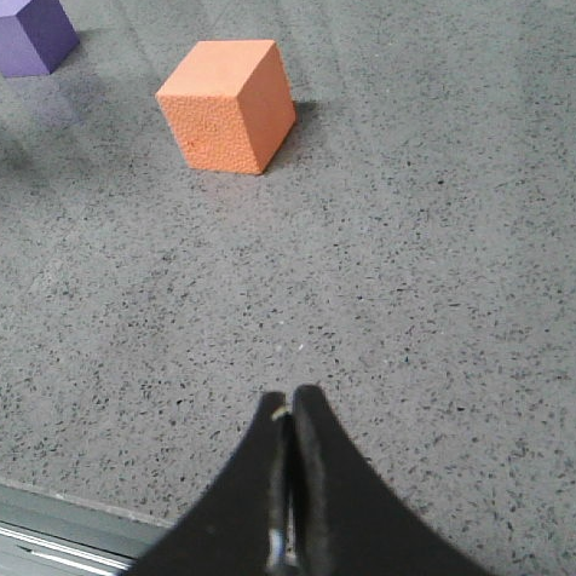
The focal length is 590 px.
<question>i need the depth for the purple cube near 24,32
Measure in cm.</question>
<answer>I'd estimate 54.0 centimeters.</answer>
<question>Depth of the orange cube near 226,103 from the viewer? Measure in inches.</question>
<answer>It's 14.0 inches away.</answer>
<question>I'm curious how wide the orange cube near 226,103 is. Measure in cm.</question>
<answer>8.9 centimeters</answer>
